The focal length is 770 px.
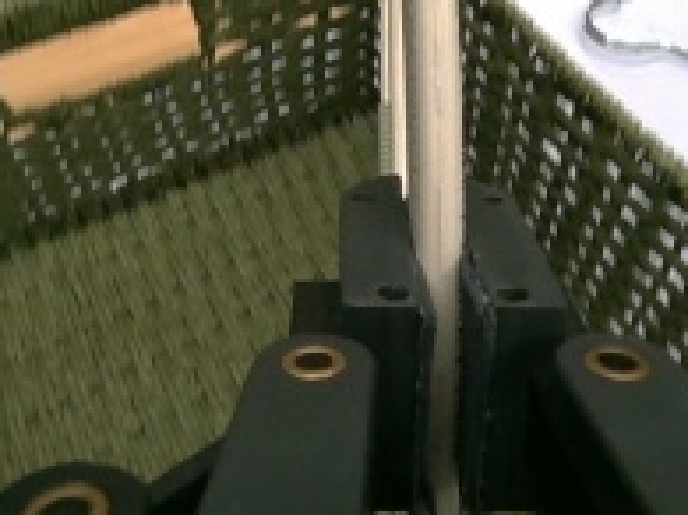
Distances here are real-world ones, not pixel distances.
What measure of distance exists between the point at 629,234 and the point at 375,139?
157 mm

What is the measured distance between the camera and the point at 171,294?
328 millimetres

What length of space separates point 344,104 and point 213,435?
175mm

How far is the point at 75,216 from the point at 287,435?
0.309m

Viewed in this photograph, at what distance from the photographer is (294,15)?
12.92 inches

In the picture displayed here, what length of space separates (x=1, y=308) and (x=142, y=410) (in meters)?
0.080

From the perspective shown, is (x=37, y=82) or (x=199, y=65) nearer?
(x=199, y=65)

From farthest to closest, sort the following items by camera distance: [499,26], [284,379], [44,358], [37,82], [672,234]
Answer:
[37,82]
[44,358]
[499,26]
[672,234]
[284,379]

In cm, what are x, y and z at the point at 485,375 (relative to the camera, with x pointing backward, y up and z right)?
(-8.0, -1.2, 1.4)

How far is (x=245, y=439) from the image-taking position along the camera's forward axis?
0.203 feet

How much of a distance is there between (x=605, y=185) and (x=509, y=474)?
18.7 centimetres

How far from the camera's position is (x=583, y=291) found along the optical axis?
0.291m

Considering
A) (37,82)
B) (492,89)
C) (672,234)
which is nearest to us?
(672,234)

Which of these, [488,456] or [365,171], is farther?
[365,171]

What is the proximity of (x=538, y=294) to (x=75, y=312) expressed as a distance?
278 millimetres

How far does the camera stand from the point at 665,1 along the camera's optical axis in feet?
1.485

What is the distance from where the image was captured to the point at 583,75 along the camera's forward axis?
0.241 meters

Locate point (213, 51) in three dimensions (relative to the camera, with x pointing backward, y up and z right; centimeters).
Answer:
(-31.9, 8.8, -5.5)

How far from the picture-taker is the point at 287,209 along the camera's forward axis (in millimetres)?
352

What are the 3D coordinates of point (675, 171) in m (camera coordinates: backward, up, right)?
(-0.218, 0.025, 0.095)

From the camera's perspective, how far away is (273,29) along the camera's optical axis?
0.328m

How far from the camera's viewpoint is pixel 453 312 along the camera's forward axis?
87 mm

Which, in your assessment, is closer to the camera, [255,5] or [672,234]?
[672,234]
